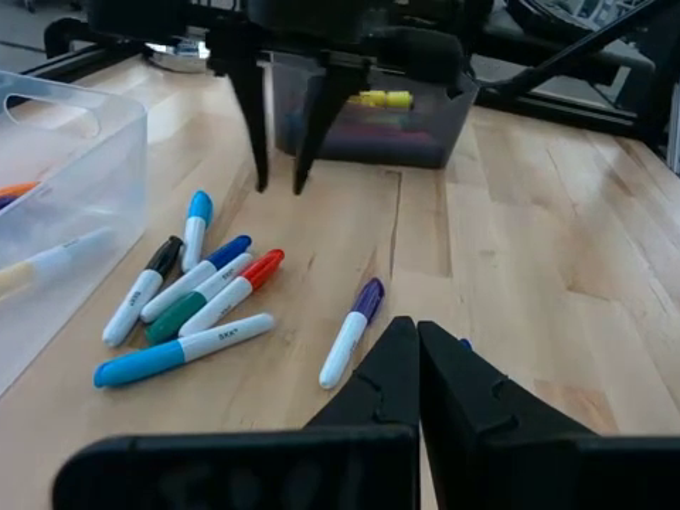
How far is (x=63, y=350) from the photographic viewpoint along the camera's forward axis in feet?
0.636

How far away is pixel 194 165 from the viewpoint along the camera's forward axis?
1.143ft

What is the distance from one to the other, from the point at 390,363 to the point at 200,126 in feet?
1.200

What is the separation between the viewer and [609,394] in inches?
8.33

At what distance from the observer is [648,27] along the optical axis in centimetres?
61.4

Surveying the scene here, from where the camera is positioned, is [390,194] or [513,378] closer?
[513,378]

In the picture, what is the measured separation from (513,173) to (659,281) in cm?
15.4

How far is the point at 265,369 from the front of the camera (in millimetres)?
202

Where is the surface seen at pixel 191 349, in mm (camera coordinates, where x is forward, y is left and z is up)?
(202, 63, -40)

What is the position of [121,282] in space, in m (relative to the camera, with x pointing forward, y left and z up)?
(0.232, 0.106, -0.014)

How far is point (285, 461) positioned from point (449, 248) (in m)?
0.276

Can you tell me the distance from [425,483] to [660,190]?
1.319 feet

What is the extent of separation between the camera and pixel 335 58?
0.249 m

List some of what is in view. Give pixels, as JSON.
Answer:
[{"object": "clear bin", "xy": [21, 242]}]

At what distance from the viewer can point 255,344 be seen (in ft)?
0.694

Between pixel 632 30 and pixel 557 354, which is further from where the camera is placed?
pixel 632 30

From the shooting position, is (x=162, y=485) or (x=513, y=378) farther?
(x=513, y=378)

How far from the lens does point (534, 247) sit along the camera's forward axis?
1.042 ft
